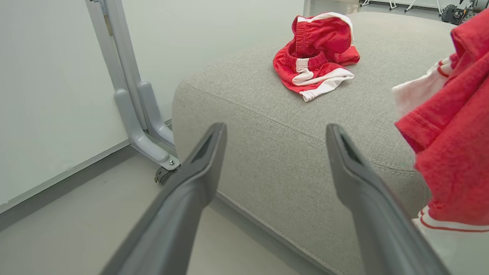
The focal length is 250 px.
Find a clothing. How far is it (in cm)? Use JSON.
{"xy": [310, 61], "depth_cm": 44.2}
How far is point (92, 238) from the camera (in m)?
0.558
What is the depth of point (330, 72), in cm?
43.8
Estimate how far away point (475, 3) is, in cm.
216.0
